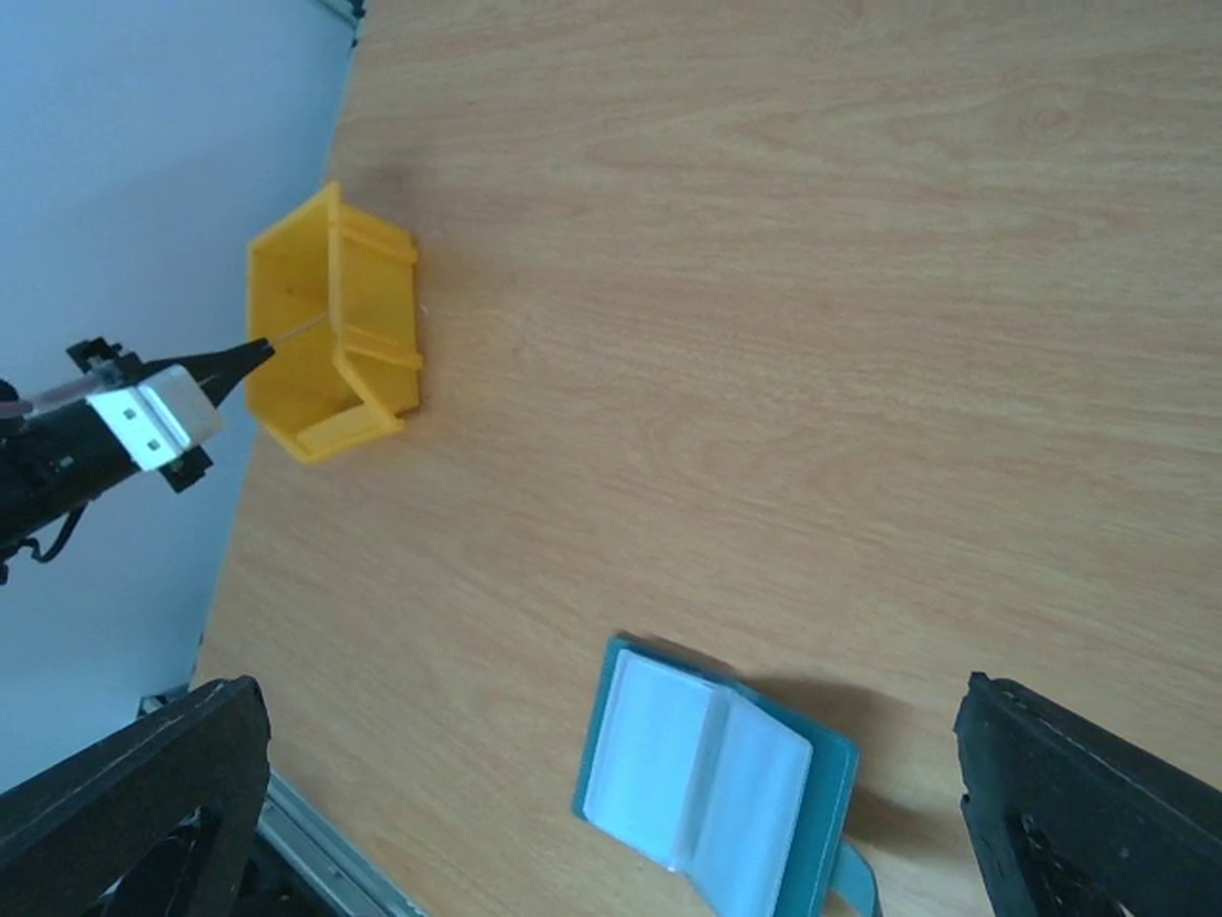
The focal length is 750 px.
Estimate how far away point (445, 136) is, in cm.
59.3
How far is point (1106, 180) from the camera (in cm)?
31.6
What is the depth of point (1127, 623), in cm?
29.0
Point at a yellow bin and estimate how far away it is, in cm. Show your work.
Position in the image: (333, 266)
Edges: (334, 184), (334, 453)
Span in the image = 453 − 184 = 269 px
Real span ≈ 19.5 cm
Distance from the camera = focal length × real span / span in the image = 750 × 19.5 / 269 = 54.4 cm
